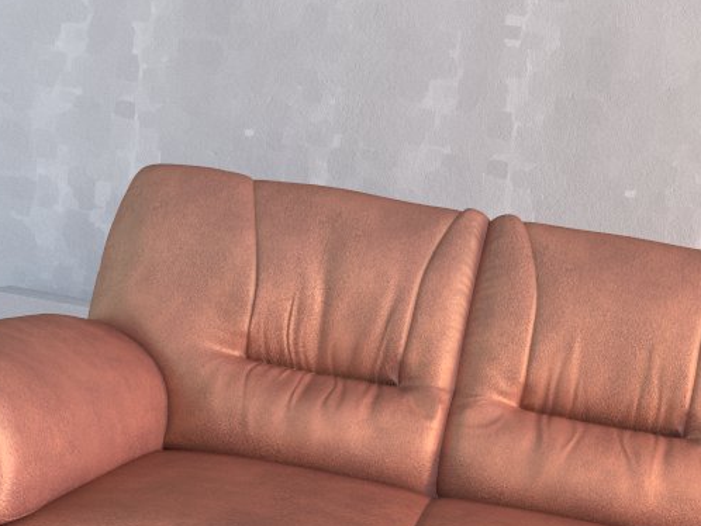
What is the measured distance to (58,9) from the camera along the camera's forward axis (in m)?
3.56

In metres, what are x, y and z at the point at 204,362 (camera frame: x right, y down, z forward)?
(-0.27, 0.19, 2.38)

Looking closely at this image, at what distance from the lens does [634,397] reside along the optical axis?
89.4 inches

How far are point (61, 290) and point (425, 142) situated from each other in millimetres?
1114

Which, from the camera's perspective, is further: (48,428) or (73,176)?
(73,176)

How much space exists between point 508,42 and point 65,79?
124 cm

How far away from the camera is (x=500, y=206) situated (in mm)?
3343

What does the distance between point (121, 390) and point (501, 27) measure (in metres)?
1.63

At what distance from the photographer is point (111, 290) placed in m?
2.48

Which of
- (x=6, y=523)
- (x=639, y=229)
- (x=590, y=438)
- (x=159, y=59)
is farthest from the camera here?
(x=159, y=59)

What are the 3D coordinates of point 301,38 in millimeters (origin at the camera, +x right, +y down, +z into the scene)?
(-131, -613, 3429)

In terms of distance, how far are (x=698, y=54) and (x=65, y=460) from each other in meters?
2.06

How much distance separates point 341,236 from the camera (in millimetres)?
2431

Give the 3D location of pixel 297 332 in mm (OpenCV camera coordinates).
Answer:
(-100, 133, 2396)

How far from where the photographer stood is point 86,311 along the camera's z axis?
11.1 ft

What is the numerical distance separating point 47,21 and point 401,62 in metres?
1.01

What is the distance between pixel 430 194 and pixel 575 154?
1.33ft

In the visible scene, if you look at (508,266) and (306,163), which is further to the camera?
(306,163)

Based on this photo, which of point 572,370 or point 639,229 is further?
point 639,229

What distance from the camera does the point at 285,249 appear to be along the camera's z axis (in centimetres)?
241

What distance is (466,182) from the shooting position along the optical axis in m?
3.36

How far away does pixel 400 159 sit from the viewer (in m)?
3.39

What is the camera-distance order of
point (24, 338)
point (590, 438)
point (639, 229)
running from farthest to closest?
point (639, 229) > point (590, 438) > point (24, 338)
